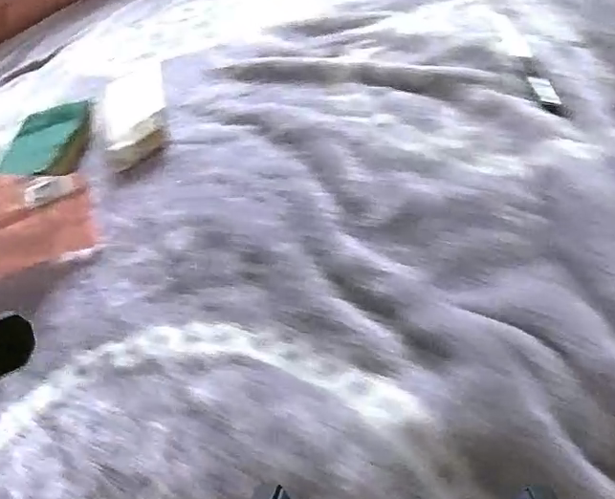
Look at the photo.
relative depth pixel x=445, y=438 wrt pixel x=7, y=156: -22.3 cm
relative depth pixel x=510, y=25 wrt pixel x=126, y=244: 6.4 cm
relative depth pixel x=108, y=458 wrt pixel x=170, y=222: -9.6 cm
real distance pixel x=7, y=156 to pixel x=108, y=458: 28.9 cm
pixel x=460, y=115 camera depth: 31.9 cm
